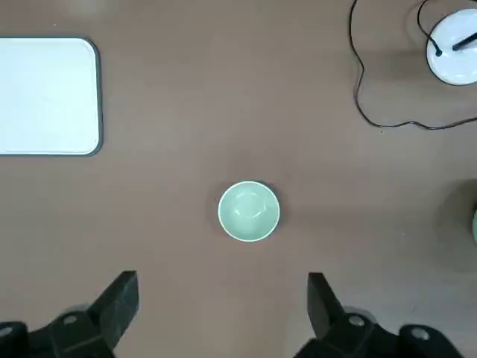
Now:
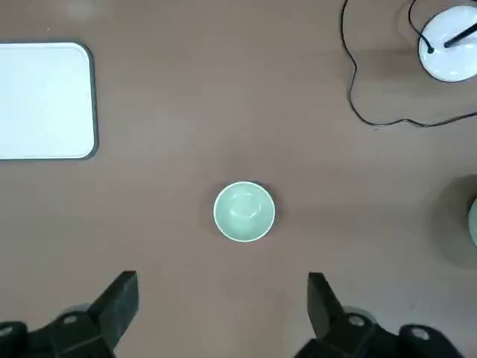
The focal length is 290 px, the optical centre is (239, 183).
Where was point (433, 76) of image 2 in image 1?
[440, 79]
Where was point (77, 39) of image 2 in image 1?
[84, 35]
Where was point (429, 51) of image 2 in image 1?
[437, 54]
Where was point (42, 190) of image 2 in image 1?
[45, 186]
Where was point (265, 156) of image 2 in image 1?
[271, 156]
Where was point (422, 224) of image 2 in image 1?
[426, 227]
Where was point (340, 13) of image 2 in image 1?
[349, 13]
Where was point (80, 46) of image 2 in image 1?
[87, 42]
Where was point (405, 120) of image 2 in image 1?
[412, 122]
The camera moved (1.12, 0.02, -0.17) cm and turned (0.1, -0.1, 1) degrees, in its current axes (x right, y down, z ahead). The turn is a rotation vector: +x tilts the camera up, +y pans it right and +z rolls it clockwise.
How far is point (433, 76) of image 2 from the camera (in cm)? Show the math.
Match in image 1: (440, 79)
Lens distortion: small
Without the rotation = (440, 79) rotated by (-0.1, 0.1, -1) degrees = (439, 76)
Shift in x = 439 − 433 = 6 px, too small to triangulate
Depth ≈ 57.3 cm
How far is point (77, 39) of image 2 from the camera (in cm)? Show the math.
Match in image 1: (84, 35)
Lens distortion: small
Without the rotation = (84, 35) rotated by (-0.1, 0.1, -1) degrees = (82, 38)
Shift in x = 82 − 77 = 5 px, too small to triangulate
Depth ≈ 60.0 cm
